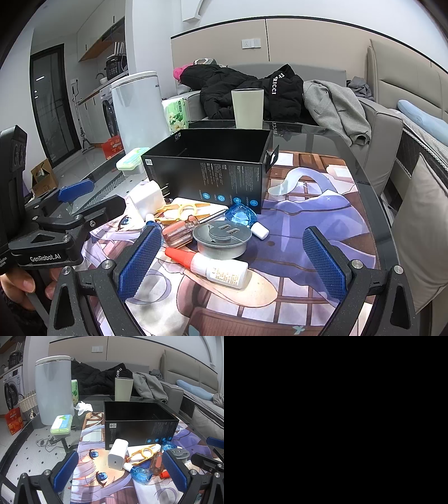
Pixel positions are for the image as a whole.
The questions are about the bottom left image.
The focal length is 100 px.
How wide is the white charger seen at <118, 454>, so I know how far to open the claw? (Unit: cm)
2.7 cm
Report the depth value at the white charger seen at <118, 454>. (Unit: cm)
15.3 cm
